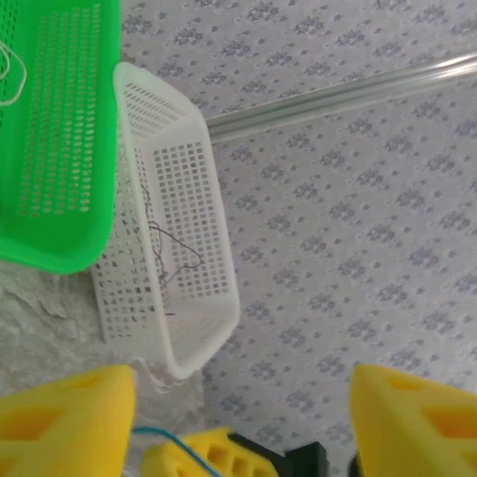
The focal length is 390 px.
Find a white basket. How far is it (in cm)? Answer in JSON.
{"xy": [176, 323], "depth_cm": 57.0}
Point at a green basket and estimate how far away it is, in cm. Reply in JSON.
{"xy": [28, 201], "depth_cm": 35.4}
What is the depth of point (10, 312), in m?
0.348
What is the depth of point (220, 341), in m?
0.530
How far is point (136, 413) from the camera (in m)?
0.501
